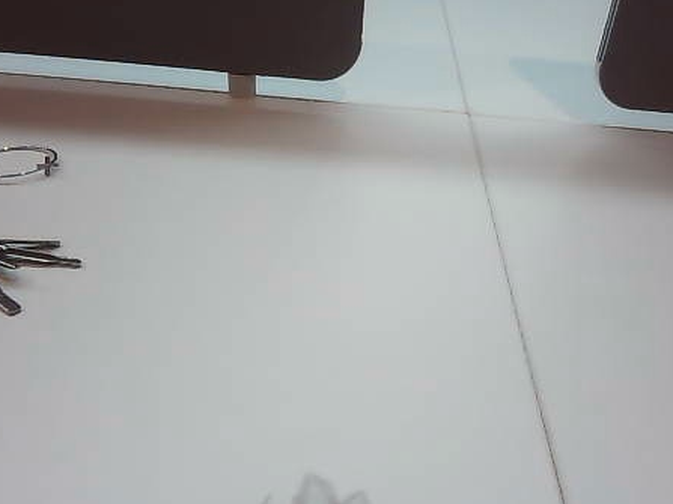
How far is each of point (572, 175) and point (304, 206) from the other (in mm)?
210

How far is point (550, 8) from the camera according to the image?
3.181ft

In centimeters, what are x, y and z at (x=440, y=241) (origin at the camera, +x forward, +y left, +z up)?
(41.8, -6.4, 0.6)

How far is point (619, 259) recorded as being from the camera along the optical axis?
1.355ft

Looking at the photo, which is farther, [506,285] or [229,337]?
[506,285]

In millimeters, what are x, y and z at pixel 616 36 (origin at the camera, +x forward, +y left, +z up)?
(550, -223, 171)

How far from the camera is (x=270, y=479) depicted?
26.0 centimetres

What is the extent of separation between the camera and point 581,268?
402 mm

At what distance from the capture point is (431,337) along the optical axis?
33.8cm

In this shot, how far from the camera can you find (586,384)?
31.6 centimetres

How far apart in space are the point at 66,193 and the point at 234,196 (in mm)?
104

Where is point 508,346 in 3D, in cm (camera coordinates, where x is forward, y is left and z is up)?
(33.6, -8.5, -4.7)

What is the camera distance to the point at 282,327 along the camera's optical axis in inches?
13.33

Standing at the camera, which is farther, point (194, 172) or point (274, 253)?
point (194, 172)

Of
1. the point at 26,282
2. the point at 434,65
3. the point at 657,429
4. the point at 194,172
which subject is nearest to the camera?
the point at 657,429

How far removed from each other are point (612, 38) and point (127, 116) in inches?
15.36

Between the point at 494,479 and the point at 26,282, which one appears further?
the point at 26,282

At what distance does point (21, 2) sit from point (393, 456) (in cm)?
46.8

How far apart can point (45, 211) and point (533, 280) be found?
0.293 metres

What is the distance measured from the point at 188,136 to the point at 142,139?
34mm

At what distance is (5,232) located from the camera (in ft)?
1.305

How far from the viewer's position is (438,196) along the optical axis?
46.9 cm

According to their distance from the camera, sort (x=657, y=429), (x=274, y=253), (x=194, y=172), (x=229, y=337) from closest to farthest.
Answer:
1. (x=657, y=429)
2. (x=229, y=337)
3. (x=274, y=253)
4. (x=194, y=172)
